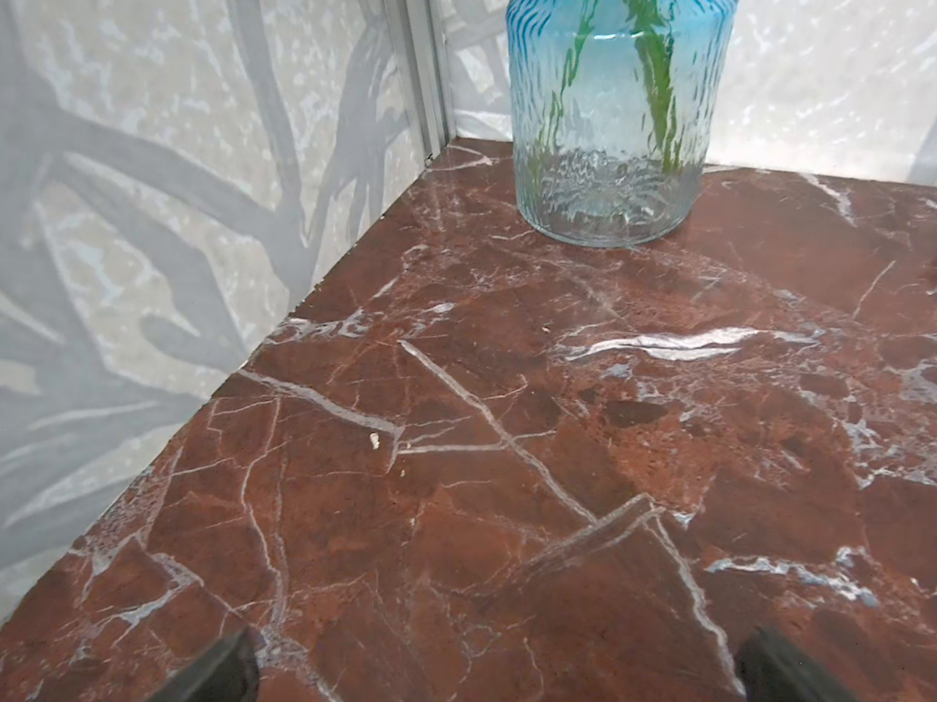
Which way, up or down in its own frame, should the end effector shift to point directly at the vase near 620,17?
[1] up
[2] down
[1] up
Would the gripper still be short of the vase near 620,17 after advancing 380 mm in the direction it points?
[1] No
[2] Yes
[1] No
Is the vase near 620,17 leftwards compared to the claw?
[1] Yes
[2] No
[2] No
